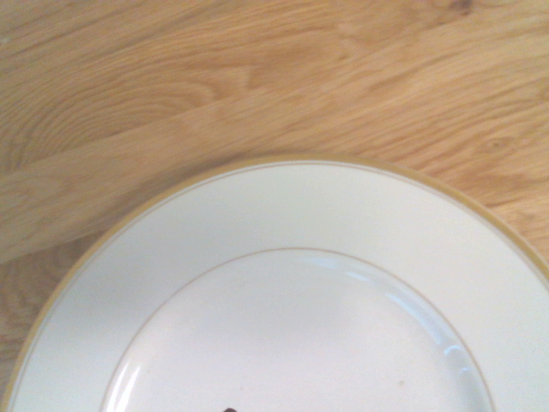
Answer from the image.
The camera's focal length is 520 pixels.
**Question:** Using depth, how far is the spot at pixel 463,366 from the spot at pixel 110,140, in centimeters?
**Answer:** 20.2 centimeters

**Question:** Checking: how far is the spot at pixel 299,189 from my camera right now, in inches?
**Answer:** 9.1 inches

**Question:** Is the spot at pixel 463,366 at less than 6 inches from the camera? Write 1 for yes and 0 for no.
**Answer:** 0

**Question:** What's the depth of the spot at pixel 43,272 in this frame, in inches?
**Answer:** 10.4 inches

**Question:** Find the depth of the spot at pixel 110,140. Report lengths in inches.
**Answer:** 10.9 inches

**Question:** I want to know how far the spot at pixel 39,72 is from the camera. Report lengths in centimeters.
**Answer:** 29.3 centimeters

